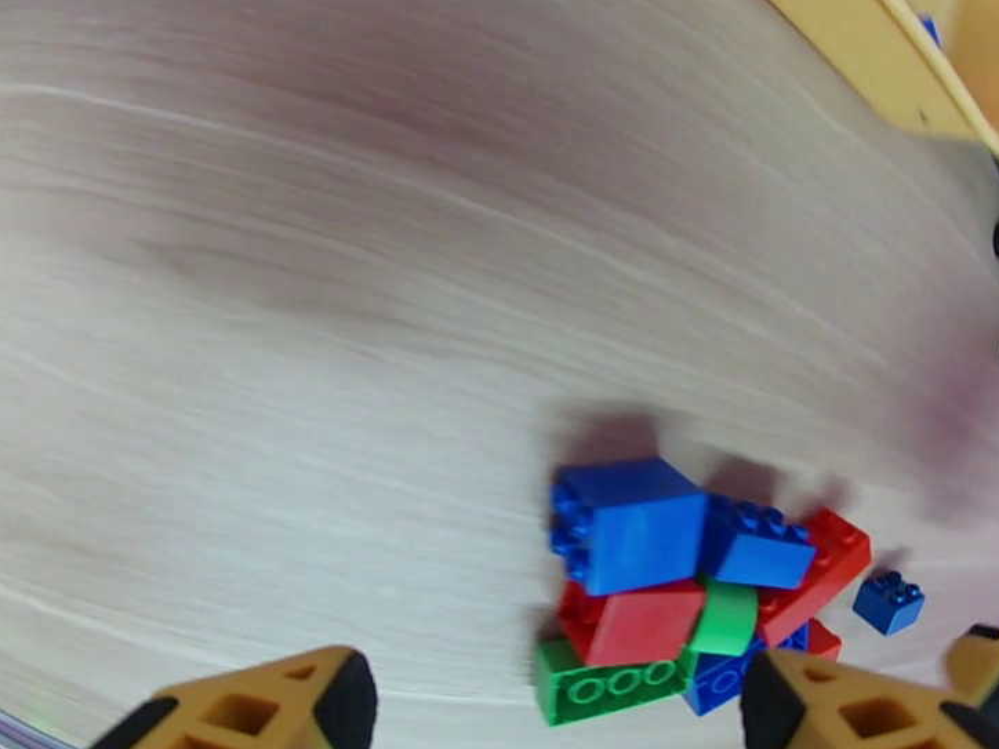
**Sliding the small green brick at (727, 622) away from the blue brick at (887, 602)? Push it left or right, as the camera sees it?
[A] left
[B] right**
A

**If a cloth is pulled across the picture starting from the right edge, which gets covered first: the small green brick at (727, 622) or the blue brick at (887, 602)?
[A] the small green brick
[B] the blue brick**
B

